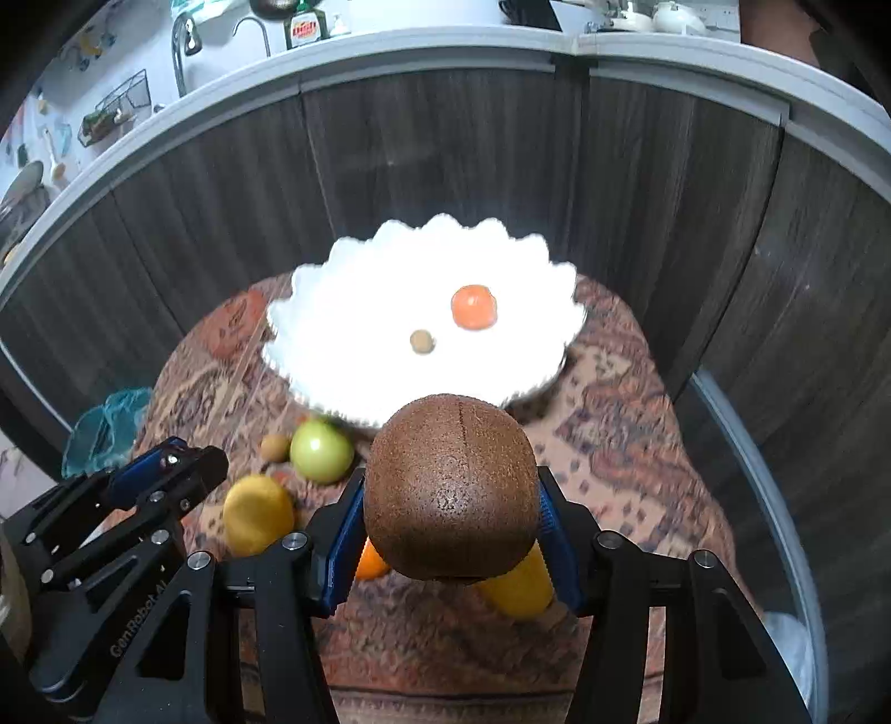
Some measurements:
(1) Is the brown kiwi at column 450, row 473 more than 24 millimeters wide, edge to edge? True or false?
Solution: True
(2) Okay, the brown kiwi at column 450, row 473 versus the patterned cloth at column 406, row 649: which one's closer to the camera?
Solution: The brown kiwi
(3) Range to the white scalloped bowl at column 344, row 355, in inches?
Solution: 12.7 inches
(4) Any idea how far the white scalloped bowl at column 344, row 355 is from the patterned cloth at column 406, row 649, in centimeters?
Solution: 26.1 centimeters
